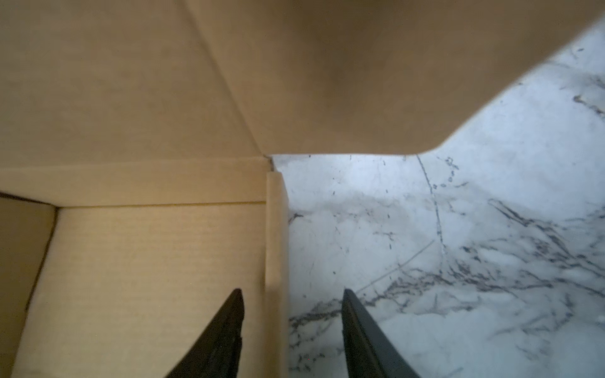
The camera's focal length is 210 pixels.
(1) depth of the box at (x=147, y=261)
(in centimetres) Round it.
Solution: 12 centimetres.
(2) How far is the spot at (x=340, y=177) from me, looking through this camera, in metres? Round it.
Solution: Looks like 0.13 metres.
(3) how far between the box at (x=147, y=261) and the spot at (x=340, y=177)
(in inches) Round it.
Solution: About 5 inches apart.
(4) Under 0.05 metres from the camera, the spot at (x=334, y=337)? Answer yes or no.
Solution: No
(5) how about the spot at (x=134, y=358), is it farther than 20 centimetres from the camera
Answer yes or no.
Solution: No
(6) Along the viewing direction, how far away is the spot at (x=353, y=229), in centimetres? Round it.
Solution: Close to 12 centimetres.
